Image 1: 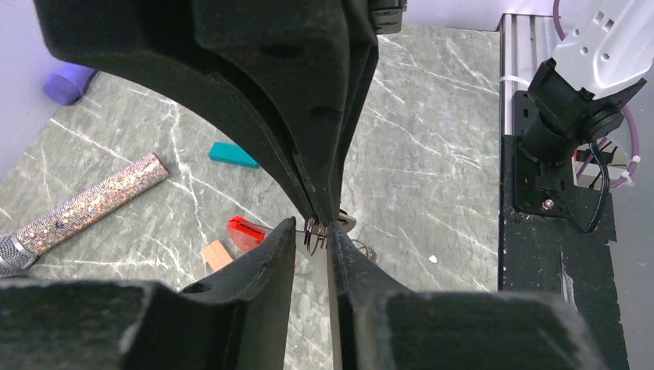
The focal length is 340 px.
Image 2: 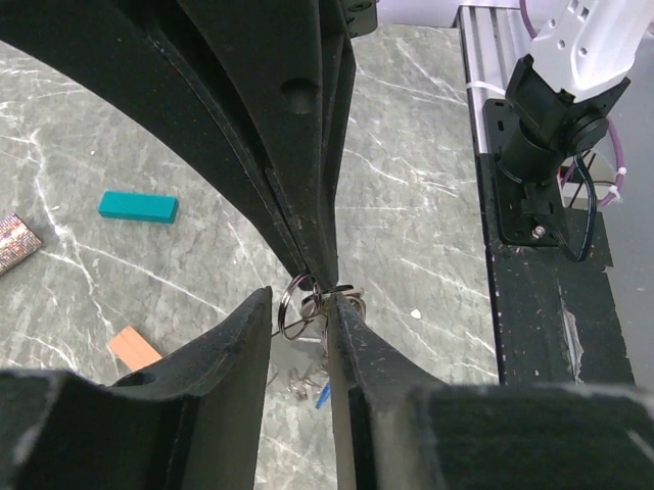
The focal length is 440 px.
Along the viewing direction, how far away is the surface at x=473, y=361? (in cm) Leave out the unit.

39.9

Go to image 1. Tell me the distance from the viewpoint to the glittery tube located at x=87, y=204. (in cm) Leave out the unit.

42.6

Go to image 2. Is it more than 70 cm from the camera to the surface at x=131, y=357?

No

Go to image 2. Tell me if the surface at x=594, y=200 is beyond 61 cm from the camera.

No

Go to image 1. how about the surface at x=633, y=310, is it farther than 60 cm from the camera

No

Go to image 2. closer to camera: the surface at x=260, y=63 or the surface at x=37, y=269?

surface at x=260, y=63

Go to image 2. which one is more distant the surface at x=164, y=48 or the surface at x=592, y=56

surface at x=592, y=56

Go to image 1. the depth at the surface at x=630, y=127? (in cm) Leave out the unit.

45.8

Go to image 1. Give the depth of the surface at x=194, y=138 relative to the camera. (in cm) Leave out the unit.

51.2

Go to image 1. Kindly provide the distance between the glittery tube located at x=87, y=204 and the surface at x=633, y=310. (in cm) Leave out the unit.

64.1

